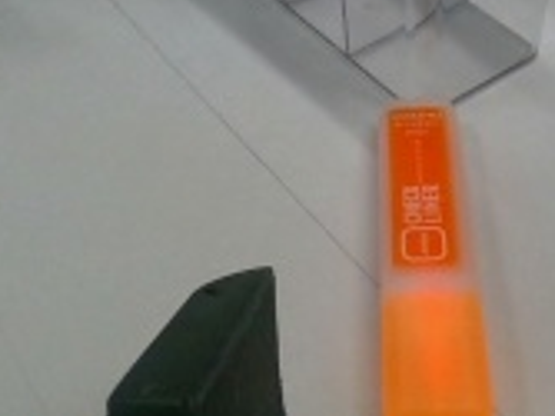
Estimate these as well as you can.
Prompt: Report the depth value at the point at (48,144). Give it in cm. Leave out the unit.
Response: 26

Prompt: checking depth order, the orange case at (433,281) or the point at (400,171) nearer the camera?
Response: orange case at (433,281)

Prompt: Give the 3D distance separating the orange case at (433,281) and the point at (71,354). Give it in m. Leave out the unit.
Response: 0.10

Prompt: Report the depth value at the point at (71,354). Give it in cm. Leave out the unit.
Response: 21

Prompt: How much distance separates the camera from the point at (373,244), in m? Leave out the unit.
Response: 0.22

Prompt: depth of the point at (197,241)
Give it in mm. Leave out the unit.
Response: 227

